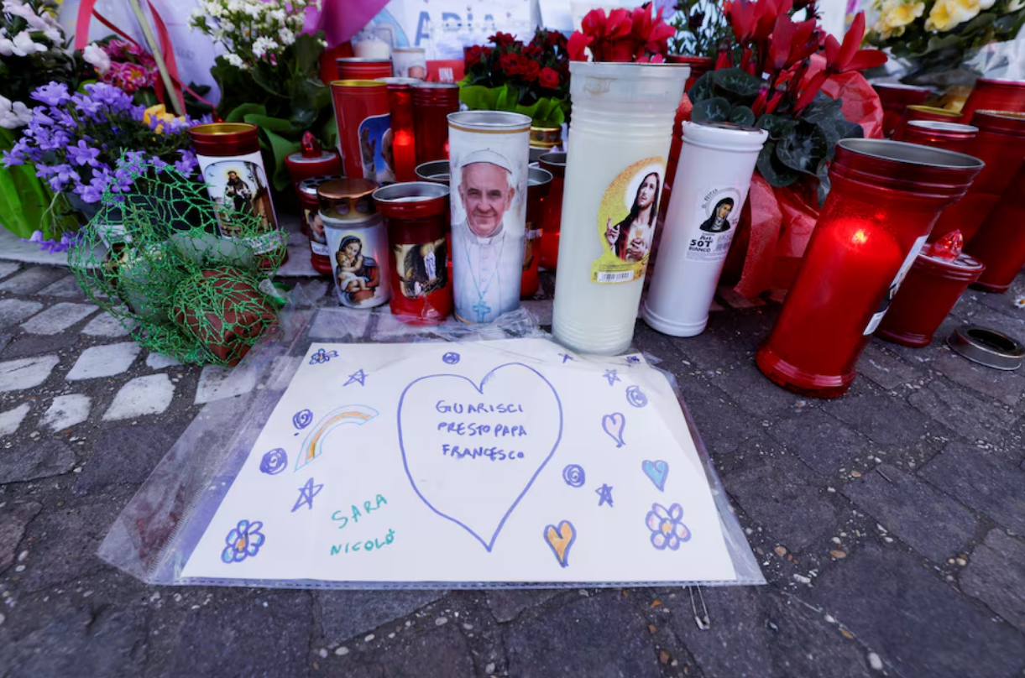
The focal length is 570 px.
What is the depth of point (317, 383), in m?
0.436
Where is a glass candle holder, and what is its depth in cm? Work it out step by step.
Location: (612, 196)
Edges: (588, 352), (630, 64)
Span in pixels = sqrt((630 - 588)**2 + (352 - 64)**2) = 291 px
Real span ~ 21.5 cm
Depth = focal length * real span / span in pixels = 570 * 21.5 / 291 = 42.1 cm
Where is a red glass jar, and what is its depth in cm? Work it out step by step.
Location: (858, 258)
Edges: (787, 387), (919, 145)
Span in pixels = sqrt((919 - 787)**2 + (387 - 145)**2) = 276 px
Real span ~ 20.1 cm
Depth = focal length * real span / span in pixels = 570 * 20.1 / 276 = 41.5 cm
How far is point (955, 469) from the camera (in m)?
0.404
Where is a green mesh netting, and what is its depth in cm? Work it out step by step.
Location: (181, 265)
Edges: (100, 212), (268, 325)
Span in pixels = sqrt((268 - 100)**2 + (325 - 212)**2) = 202 px
Real span ~ 16.5 cm
Depth = focal length * real span / span in pixels = 570 * 16.5 / 202 = 46.6 cm
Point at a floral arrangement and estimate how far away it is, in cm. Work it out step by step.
Location: (520, 77)
Edges: (465, 70), (569, 81)
Span in pixels = sqrt((569 - 465)**2 + (81 - 70)**2) = 105 px
Real span ~ 12.0 cm
Depth = focal length * real span / span in pixels = 570 * 12.0 / 105 = 65.1 cm
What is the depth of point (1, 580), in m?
0.315
